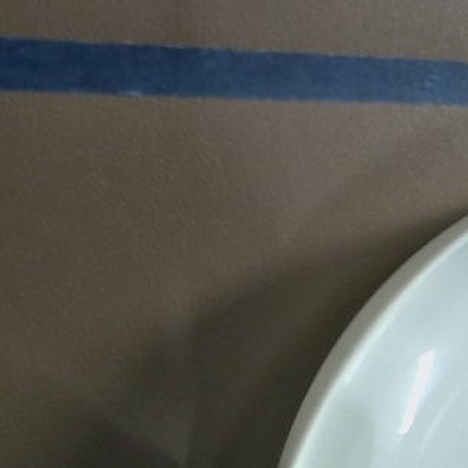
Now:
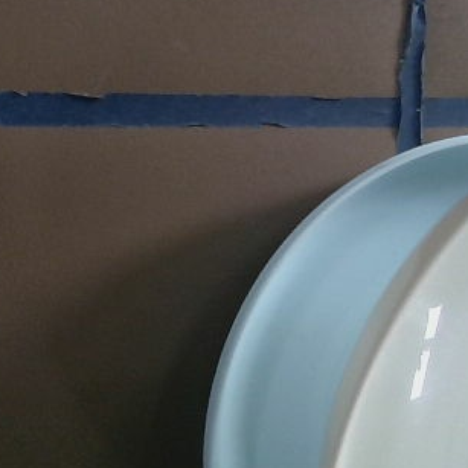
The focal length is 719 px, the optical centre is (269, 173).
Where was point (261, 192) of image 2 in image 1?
out of view
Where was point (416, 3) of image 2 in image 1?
out of view
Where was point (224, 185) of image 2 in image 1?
out of view
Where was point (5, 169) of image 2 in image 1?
out of view
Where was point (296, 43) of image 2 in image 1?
out of view
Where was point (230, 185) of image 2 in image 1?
out of view
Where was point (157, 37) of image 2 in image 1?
out of view
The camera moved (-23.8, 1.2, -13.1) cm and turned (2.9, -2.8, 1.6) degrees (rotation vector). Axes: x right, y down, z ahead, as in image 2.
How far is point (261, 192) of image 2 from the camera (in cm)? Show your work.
In image 1: out of view, so can't triangulate
Depth by eye ~ 21.5 cm
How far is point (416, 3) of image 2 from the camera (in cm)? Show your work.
In image 1: out of view, so can't triangulate
Depth by eye ~ 22.3 cm
